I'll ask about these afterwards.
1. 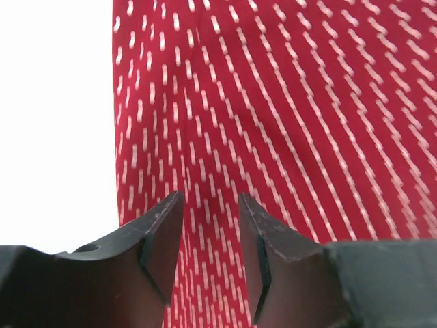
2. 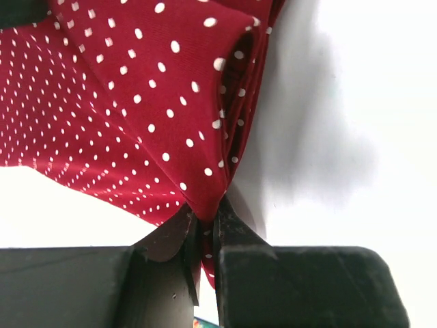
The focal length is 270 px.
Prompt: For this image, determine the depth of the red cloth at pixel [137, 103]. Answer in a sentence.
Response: The z-distance from the camera to the red cloth at pixel [137, 103] is 135 millimetres.

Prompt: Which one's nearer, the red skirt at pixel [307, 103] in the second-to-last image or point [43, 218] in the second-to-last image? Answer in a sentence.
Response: Of the red skirt at pixel [307, 103] in the second-to-last image and point [43, 218] in the second-to-last image, the shallower in depth is the red skirt at pixel [307, 103] in the second-to-last image.

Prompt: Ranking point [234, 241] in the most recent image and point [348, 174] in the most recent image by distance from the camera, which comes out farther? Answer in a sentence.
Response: Of point [234, 241] in the most recent image and point [348, 174] in the most recent image, the more remote from the camera is point [348, 174] in the most recent image.

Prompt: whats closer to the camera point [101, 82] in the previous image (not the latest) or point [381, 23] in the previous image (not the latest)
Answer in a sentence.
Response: From the camera's viewpoint, the closer of point [101, 82] in the previous image (not the latest) and point [381, 23] in the previous image (not the latest) is point [381, 23] in the previous image (not the latest).

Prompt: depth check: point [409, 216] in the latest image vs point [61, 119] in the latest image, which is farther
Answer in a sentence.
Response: Of the two, point [409, 216] in the latest image and point [61, 119] in the latest image, the farther is point [61, 119] in the latest image.

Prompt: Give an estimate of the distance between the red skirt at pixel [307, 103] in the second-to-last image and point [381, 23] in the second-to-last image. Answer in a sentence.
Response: Point [381, 23] in the second-to-last image lies at a distance from the red skirt at pixel [307, 103] in the second-to-last image of about 60 millimetres.

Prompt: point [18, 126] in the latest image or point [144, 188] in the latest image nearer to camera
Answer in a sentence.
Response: Weighing point [18, 126] in the latest image against point [144, 188] in the latest image for camera distance, the nearer is point [144, 188] in the latest image.

